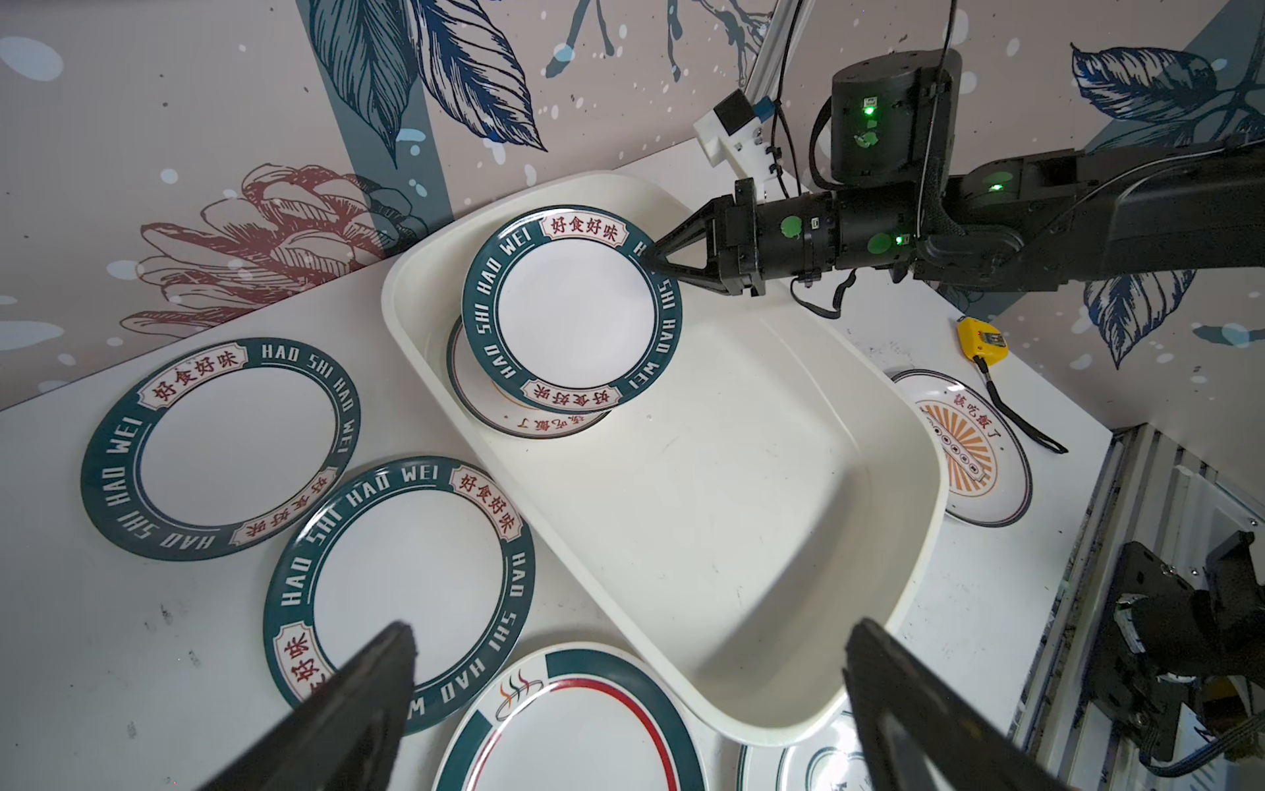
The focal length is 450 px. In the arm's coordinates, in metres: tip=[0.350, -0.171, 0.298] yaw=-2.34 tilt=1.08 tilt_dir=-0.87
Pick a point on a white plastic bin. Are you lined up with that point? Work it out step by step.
White plastic bin: pixel (740, 512)
Where the gripper would land if lowered vertically: (559, 691)
Error right in the image ≈ 0.157 m
Error up in the image ≈ 0.134 m
Image right, in the arm's axes = (cos(yaw), sin(yaw)) = (cos(-2.34), sin(-2.34)) = (-0.696, -0.718)
Image up, in the arm's axes = (-sin(yaw), cos(yaw)) = (0.718, -0.696)
Move = error right × image right + error up × image up = 0.157 × (-0.696, -0.718) + 0.134 × (0.718, -0.696) = (-0.013, -0.206) m
Target = tip + move = (0.350, -0.171) + (-0.013, -0.206) = (0.337, -0.377) m
Length of the move = √((-0.013)² + (-0.206)²) = 0.206 m
Lined up (within 0.02 m)? 0.206 ≥ 0.02, so no
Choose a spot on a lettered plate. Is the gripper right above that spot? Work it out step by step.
Lettered plate: pixel (415, 550)
Where the gripper would land if lowered vertically: (559, 691)
Error right in the image ≈ -0.120 m
Error up in the image ≈ 0.086 m
Image right, in the arm's axes = (cos(yaw), sin(yaw)) = (cos(-2.34), sin(-2.34)) = (-0.696, -0.718)
Image up, in the arm's axes = (-sin(yaw), cos(yaw)) = (0.718, -0.696)
Move = error right × image right + error up × image up = -0.120 × (-0.696, -0.718) + 0.086 × (0.718, -0.696) = (0.145, 0.026) m
Target = tip + move = (0.350, -0.171) + (0.145, 0.026) = (0.495, -0.145) m
Length of the move = √(0.145² + 0.026²) = 0.147 m
Lined up (within 0.02 m)? 0.147 ≥ 0.02, so no
